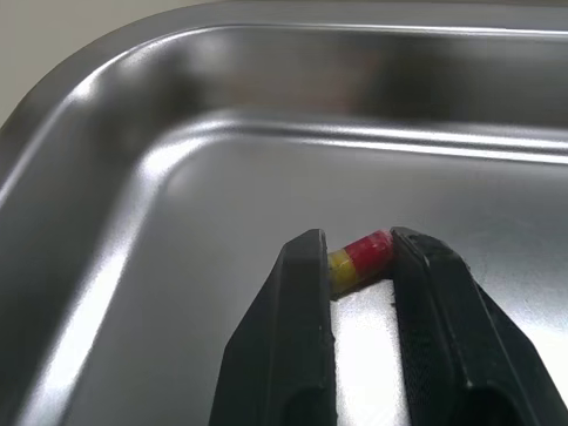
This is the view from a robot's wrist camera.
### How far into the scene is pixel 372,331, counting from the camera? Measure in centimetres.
9.6 cm.

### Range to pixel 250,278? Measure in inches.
4.3 in.

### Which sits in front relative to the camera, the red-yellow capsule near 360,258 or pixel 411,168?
The red-yellow capsule near 360,258.

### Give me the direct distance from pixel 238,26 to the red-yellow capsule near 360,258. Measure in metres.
0.069 m.

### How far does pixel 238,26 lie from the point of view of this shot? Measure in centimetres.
11.9 cm.

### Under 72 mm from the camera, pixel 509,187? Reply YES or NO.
NO.

